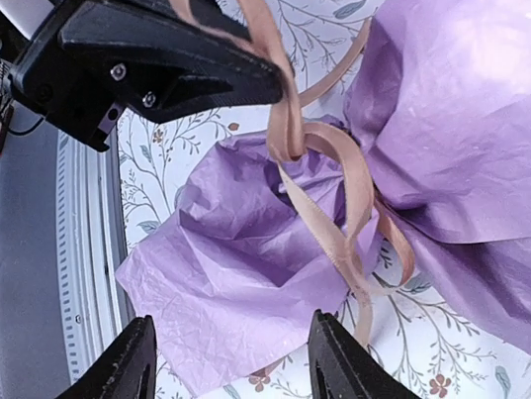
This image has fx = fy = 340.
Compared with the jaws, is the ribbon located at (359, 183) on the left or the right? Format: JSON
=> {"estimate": "right"}
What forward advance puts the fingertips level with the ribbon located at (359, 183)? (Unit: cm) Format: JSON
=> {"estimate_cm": 5.8}
